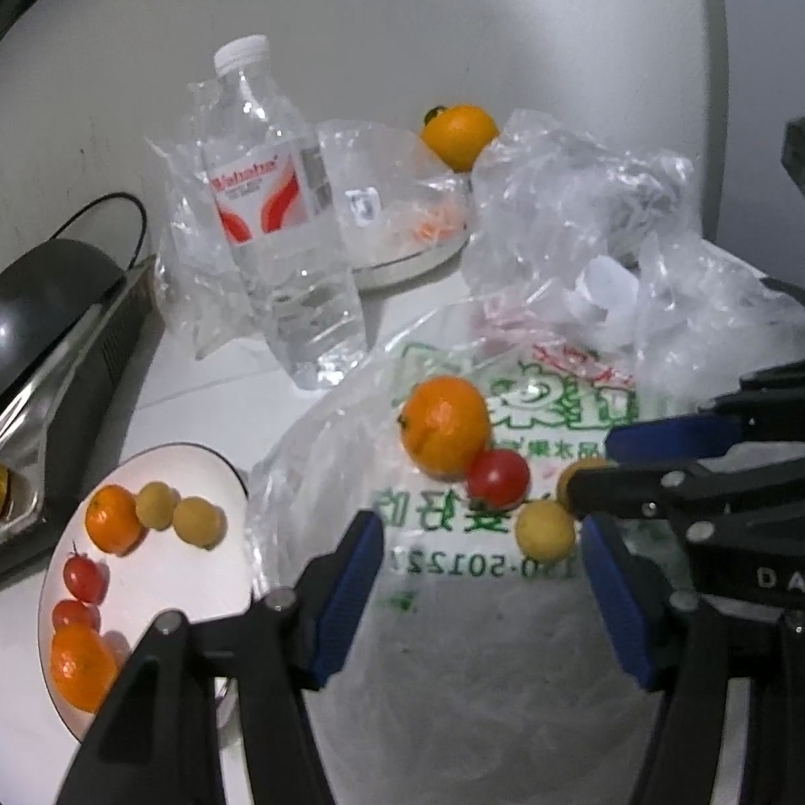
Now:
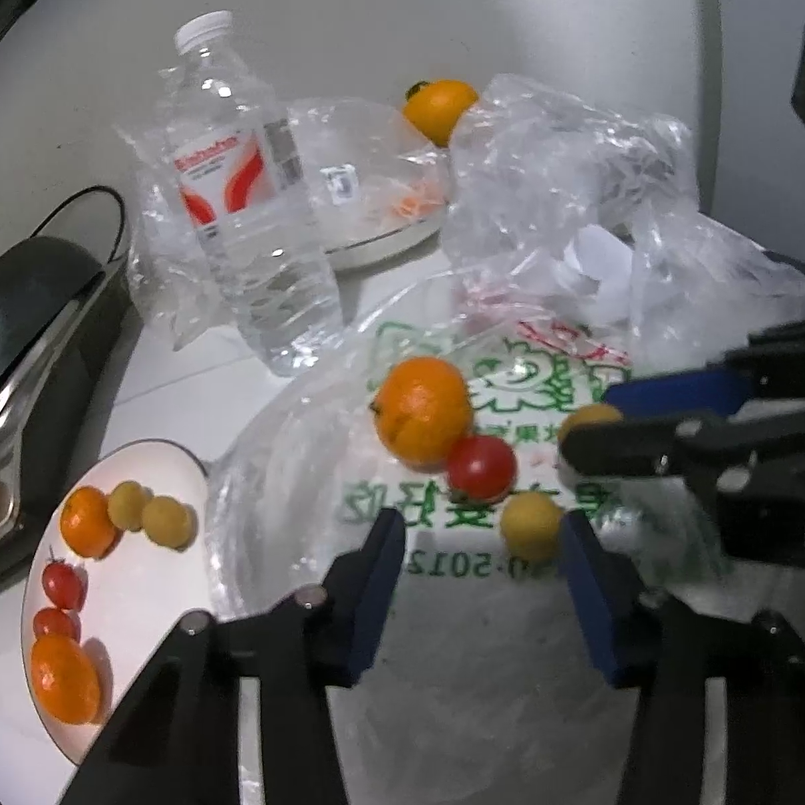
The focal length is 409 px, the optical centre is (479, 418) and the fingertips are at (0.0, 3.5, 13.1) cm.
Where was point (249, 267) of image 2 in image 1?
[282, 284]
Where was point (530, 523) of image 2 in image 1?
[542, 529]
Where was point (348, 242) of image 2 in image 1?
[371, 263]
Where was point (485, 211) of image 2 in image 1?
[503, 241]
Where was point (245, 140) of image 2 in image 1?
[282, 165]
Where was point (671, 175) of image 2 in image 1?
[676, 209]
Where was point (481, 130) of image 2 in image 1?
[501, 164]
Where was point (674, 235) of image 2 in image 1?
[677, 266]
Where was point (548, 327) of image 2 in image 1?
[560, 351]
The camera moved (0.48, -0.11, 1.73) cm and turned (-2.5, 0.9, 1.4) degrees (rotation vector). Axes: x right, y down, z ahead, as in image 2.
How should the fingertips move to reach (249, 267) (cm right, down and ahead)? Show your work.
Match in image 1: (282, 284)
Lens distortion: too large to triangulate
Depth by eye: about 17.9 cm
Right of the camera: about -12.0 cm
Down from the camera: about -7.9 cm
Offset = (right, down, depth) - fingertips = (-12.0, -7.9, 17.9) - (0.0, 3.5, 13.1) = (-12.0, -11.4, 4.8) cm
Is that point where the fingertips would close? no
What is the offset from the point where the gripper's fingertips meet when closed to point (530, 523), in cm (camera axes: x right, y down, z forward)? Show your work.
Match in image 1: (542, 529)
Lens distortion: too large to triangulate
Depth by eye: about 13.3 cm
Right of the camera = (x - centre x) * depth / focal length = (530 - 479) * 13.3 / 409 = 1.7 cm
Down from the camera = (y - centre y) * depth / focal length = (523 - 418) * 13.3 / 409 = 3.4 cm
Offset = (right, down, depth) - fingertips = (1.7, 3.4, 13.3) - (0.0, 3.5, 13.1) = (1.7, -0.1, 0.2) cm
Is that point where the fingertips would close? yes
